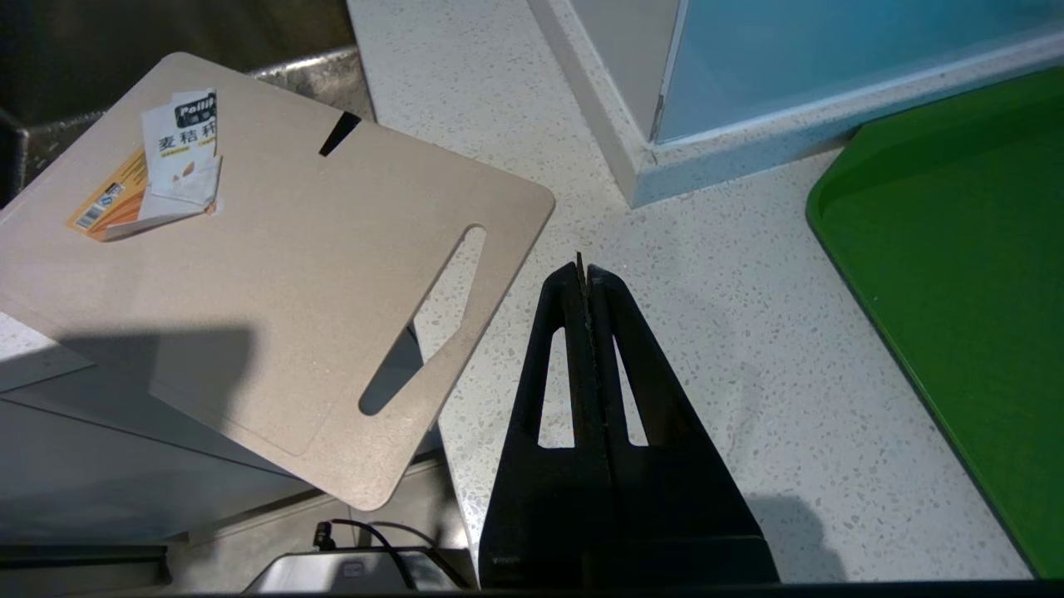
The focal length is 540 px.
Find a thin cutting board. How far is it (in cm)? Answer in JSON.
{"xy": [245, 306], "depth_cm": 35.9}
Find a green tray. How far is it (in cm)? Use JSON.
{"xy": [936, 206], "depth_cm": 37.4}
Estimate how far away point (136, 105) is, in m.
0.440
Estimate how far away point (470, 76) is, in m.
0.443
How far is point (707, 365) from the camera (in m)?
0.329
